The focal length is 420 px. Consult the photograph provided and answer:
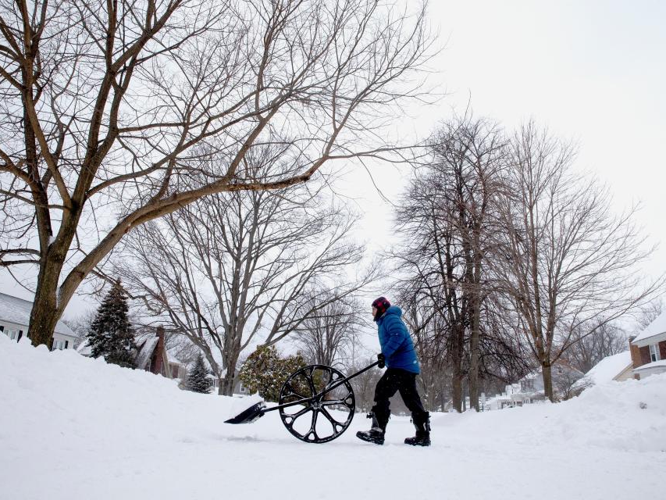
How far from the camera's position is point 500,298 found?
16337 mm

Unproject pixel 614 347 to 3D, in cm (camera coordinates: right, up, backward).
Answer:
(4732, -1631, -6850)

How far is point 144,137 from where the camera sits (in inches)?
280

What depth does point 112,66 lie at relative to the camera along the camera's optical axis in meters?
7.62

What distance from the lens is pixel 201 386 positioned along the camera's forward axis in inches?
1746

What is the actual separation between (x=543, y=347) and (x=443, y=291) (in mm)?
6497

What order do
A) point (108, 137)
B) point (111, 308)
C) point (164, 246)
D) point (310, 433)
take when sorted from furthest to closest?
1. point (111, 308)
2. point (164, 246)
3. point (108, 137)
4. point (310, 433)

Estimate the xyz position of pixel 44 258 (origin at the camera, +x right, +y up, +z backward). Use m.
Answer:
(-5.02, -0.16, -7.47)

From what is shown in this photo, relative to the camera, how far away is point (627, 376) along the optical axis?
38.8 m

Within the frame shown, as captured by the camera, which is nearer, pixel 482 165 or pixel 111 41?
pixel 111 41

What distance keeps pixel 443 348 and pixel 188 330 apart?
1095 centimetres

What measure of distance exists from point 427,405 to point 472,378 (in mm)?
16388

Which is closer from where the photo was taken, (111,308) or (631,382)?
(631,382)

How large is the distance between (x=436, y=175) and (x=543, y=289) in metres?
7.92

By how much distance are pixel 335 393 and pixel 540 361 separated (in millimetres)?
34790

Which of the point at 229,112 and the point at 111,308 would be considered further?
the point at 111,308

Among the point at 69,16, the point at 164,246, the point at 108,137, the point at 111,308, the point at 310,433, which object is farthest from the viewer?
the point at 111,308

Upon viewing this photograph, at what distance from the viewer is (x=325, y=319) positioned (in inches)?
1195

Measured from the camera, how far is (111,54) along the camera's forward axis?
751 cm

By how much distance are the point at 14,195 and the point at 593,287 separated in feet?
46.4

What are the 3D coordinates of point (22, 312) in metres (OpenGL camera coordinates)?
(-25.26, -5.12, -34.95)

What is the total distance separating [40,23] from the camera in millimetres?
6476

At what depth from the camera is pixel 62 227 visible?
756 cm
